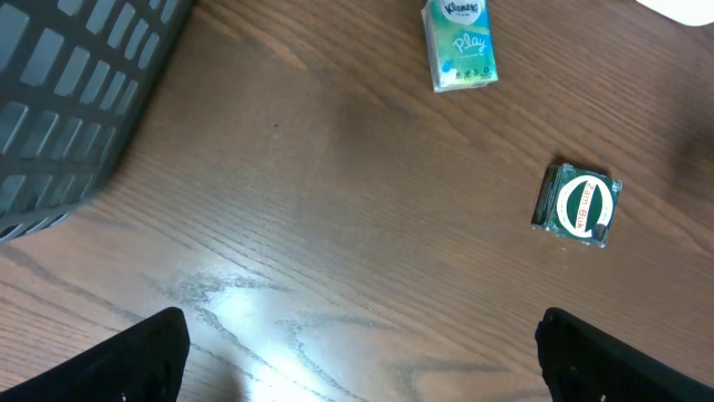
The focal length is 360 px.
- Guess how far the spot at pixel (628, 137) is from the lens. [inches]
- The distance between the lens and the spot at pixel (628, 137) is 13.9 in.
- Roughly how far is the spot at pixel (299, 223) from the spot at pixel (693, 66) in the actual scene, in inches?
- distance from the spot at pixel (299, 223) to the spot at pixel (693, 66) is roughly 16.5 in
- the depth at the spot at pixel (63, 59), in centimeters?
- The z-distance from the camera to the spot at pixel (63, 59) is 17.4 cm.
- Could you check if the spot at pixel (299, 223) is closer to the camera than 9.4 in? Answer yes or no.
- no
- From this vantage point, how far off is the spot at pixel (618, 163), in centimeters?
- The distance from the camera to the spot at pixel (618, 163) is 35.3 cm.
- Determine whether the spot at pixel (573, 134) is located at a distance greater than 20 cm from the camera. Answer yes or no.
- yes
